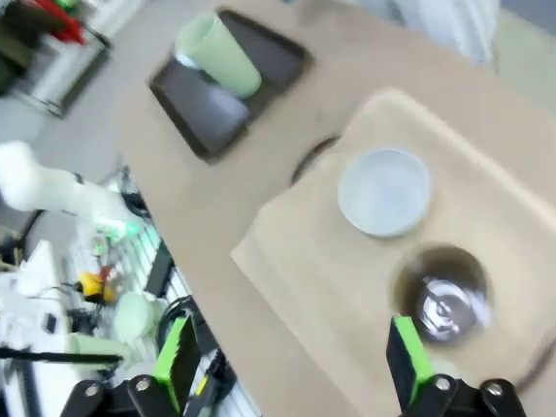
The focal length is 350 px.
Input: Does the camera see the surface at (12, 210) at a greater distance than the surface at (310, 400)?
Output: Yes.
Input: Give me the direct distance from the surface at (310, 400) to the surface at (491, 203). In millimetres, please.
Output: Around 344mm.
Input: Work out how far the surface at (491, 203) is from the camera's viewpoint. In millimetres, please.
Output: Around 380mm.
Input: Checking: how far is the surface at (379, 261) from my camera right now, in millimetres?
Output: Around 431mm.
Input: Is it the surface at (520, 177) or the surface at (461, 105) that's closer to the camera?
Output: The surface at (520, 177).
